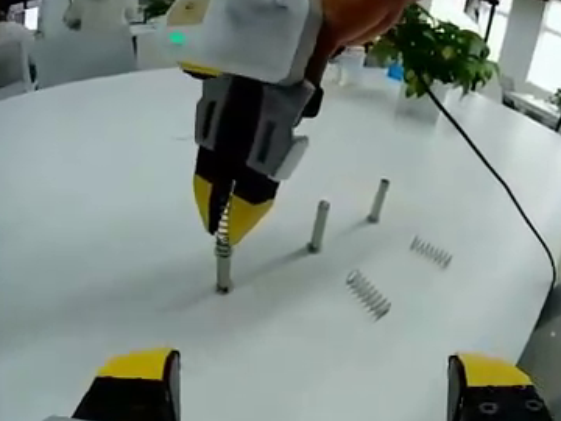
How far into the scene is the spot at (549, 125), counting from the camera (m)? 2.510 meters
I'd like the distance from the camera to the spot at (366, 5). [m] 0.170 meters
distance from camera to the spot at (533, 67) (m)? 3.898 meters
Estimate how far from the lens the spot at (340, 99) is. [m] 0.918 meters
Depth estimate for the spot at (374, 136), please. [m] 0.686 meters
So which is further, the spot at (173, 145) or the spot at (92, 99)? the spot at (92, 99)
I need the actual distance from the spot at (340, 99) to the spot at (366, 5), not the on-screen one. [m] 0.783 meters
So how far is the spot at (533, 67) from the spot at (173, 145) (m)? 5.938 meters
